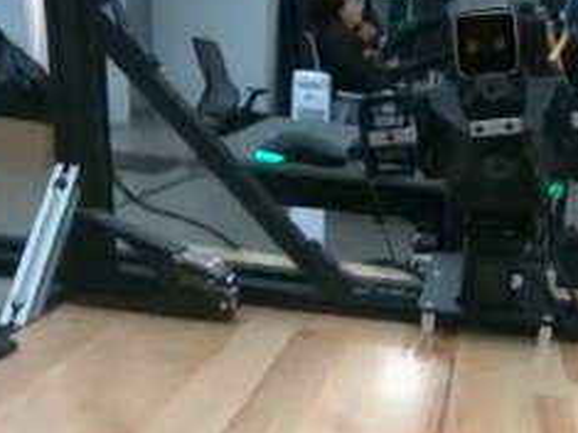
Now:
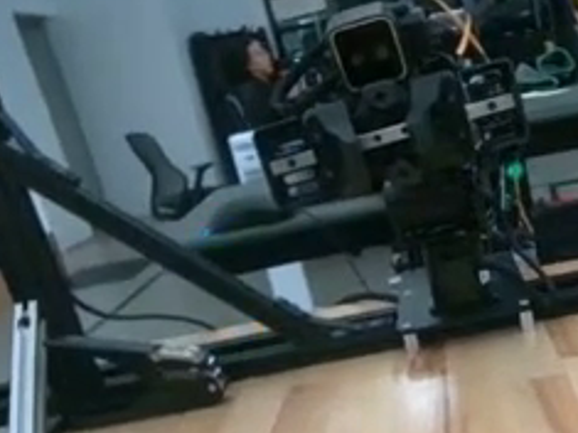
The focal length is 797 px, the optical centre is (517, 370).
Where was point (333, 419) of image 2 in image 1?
[334, 373]
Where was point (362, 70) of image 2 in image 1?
[477, 58]
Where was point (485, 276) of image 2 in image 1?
[517, 282]
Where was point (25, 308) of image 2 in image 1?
[66, 170]
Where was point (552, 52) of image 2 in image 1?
out of view
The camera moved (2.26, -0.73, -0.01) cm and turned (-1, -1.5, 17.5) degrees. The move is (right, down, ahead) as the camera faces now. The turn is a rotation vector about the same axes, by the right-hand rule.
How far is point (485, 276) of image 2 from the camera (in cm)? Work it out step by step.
In image 1: (517, 282)
Lens distortion: small
Without the rotation = (517, 282) rotated by (1, 1.5, -17.5) degrees = (509, 269)
Disparity in x = 509 - 485 = 24 px
Pixels from centre = 509 - 517 = -8 px
Depth = (focal length × move right - pixels from centre × move ahead) / disparity = (797 × 2.26 - (-8) × (-0.01)) / 24 = (1801.22 - 0.08) / 24 = 1801.14 / 24 = 75.0 cm
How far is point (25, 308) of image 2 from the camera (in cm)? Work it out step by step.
In image 1: (66, 170)
Lens distortion: small
Without the rotation = (66, 170) rotated by (1, 1.5, -17.5) degrees = (51, 299)
Disparity in x = 51 - 25 = 26 px
Pixels from centre = 51 - 517 = -466 px
Depth = (focal length × move right - pixels from centre × move ahead) / disparity = (797 × 2.26 - (-466) × (-0.01)) / 26 = (1801.22 - 4.66) / 26 = 1796.56 / 26 = 69.1 cm
